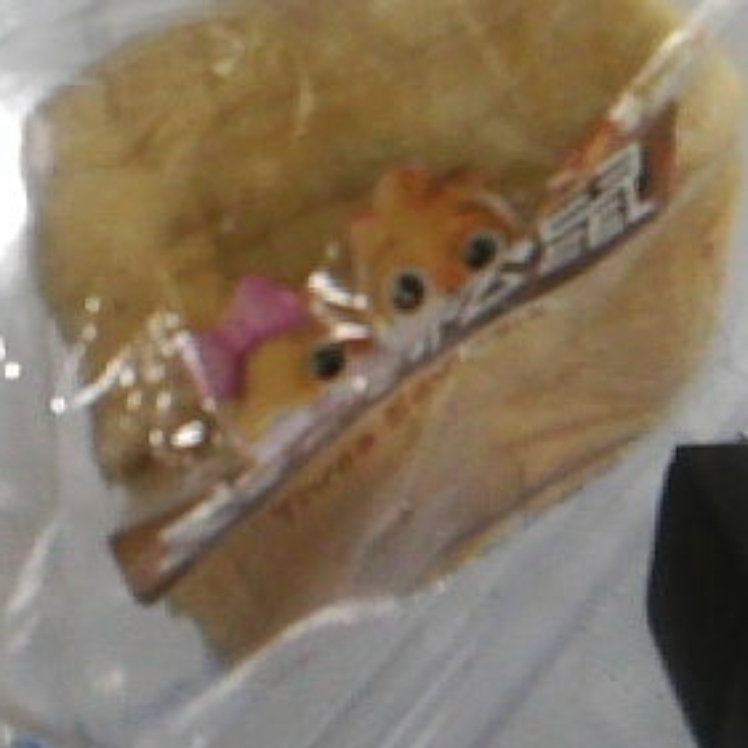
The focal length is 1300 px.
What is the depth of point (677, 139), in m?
0.158
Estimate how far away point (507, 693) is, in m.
0.277
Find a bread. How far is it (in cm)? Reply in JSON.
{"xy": [278, 190], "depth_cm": 15.2}
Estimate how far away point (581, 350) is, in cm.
15.8
